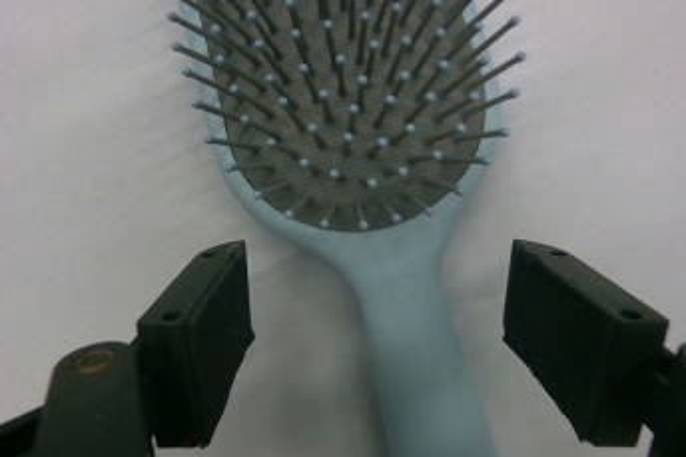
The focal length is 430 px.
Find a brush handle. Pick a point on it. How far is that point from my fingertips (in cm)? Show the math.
Where the fingertips would meet: at (380, 268), depth ≈ 11.4 cm
Brush handle: at (435, 422), depth ≈ 8.8 cm
Forward = object depth − fingertip depth = 8.8 − 11.4 = -2.6 cm
Right of the fingertips ≈ 0.9 cm
Down from the fingertips ≈ 3.0 cm
Straight-line distance = √(forward² + right² + down²) = √((-2.6)² + 0.9² + 3.0²) = 4.1 cm
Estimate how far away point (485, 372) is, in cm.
12.0
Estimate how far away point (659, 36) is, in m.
0.121
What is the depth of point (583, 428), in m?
0.069
